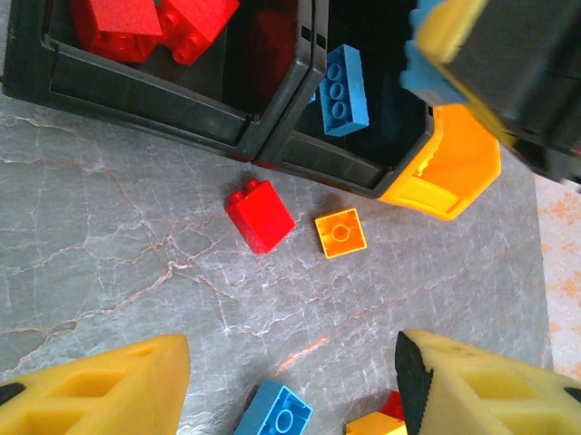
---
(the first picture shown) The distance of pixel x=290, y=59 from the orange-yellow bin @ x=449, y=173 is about 0.240 m.
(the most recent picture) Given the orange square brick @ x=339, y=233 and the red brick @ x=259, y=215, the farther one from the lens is the orange square brick.
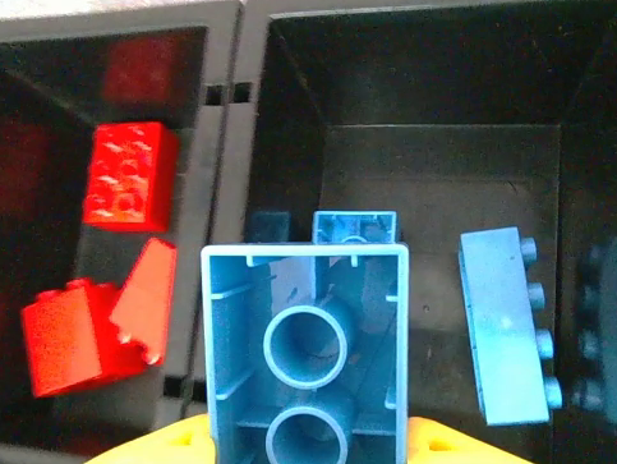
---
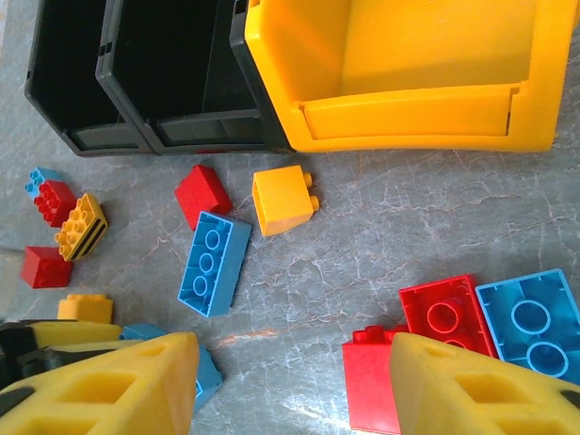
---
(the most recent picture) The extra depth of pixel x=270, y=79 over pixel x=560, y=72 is 0.055 m.
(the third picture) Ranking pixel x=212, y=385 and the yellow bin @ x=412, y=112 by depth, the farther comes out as pixel x=212, y=385.
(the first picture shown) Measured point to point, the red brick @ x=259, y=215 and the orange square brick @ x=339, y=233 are 0.073 m apart.
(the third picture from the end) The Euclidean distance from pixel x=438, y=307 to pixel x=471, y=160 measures 0.157 m.
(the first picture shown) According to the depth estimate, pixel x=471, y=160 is 0.345 m from the camera.
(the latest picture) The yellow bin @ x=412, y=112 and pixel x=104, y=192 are 0.313 m apart.
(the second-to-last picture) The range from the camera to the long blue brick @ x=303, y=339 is 0.088 m.
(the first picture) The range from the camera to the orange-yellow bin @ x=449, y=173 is 0.357 m.
